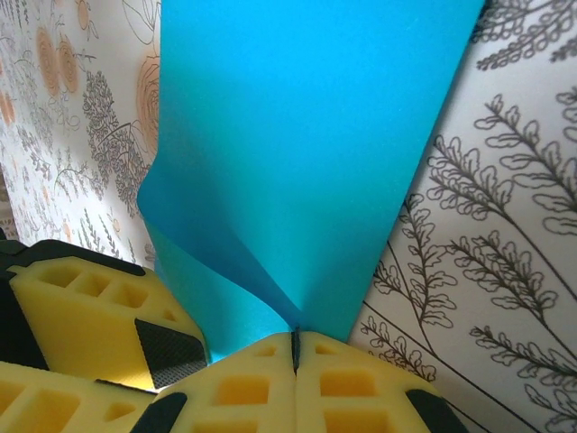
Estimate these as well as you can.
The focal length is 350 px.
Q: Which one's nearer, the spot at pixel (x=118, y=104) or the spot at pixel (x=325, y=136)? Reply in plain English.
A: The spot at pixel (x=325, y=136) is closer.
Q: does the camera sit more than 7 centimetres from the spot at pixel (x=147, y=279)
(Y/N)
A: Y.
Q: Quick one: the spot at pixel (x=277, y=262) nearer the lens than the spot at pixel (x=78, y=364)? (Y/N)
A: Y.
